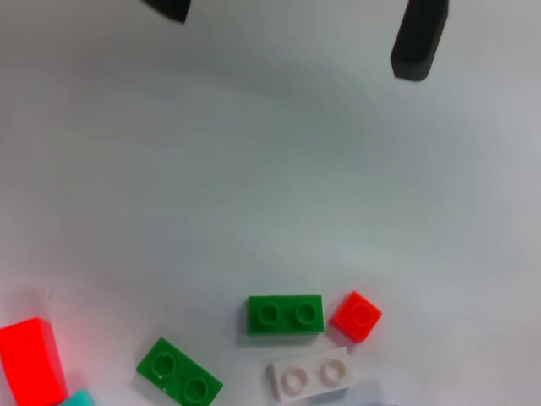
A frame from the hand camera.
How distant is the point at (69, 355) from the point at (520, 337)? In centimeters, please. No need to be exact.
19 cm
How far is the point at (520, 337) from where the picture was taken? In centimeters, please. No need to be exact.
23 cm
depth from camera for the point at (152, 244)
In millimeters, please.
223 mm
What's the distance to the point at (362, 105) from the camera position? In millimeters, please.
259 mm
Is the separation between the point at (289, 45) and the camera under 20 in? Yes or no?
yes
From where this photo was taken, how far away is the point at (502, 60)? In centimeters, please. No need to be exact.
28 cm
